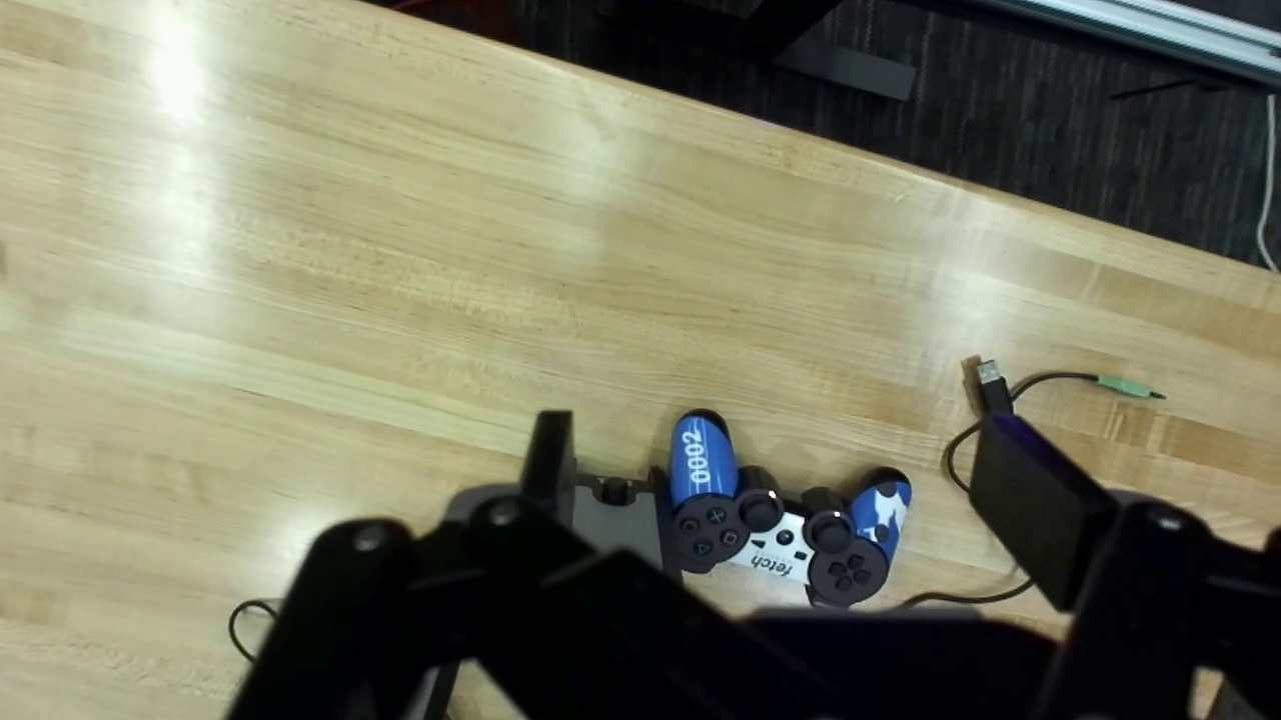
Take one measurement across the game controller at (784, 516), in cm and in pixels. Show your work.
Actual size ~ 14.2 cm
Endpoints: (668, 481), (894, 550)
Size in the image = sqrt((894 - 668)**2 + (550 - 481)**2) = 236 px
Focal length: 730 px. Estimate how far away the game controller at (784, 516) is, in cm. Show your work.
Distance from the camera = focal length * actual size / size in the image = 730 * 14.2 / 236 = 43.9 cm
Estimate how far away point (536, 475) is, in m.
0.128
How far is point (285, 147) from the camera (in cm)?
42.5
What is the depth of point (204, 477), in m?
0.460
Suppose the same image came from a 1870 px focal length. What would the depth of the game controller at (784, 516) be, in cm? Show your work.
Distance from the camera = focal length * actual size / size in the image = 1870 * 14.2 / 236 = 112.5 cm
